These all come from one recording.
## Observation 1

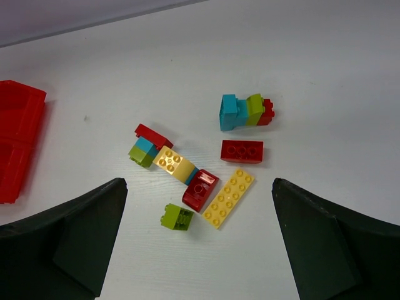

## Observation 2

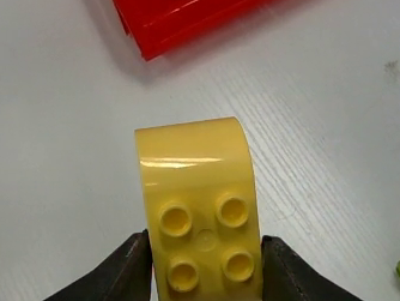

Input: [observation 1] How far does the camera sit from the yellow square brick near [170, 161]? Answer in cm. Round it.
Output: 36
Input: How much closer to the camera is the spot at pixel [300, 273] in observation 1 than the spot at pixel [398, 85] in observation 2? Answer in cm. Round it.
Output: 28
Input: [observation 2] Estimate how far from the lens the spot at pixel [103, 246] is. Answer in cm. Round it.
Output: 36
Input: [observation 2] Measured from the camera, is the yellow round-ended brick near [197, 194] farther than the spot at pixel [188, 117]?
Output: Nope.
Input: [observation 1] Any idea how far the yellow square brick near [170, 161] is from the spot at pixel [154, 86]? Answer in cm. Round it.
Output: 20
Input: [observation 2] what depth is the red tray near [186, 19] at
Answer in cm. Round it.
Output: 40
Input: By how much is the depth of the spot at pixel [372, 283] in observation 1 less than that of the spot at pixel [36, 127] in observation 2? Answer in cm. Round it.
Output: 35
